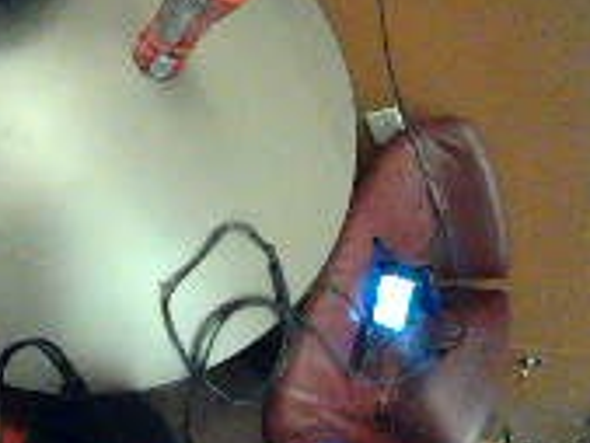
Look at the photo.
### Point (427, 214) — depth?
29.4 inches

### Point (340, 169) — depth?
20.5 inches

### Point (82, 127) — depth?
7.7 inches

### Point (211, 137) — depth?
12.3 inches

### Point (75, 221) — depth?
7.6 inches

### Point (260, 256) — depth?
14.4 inches

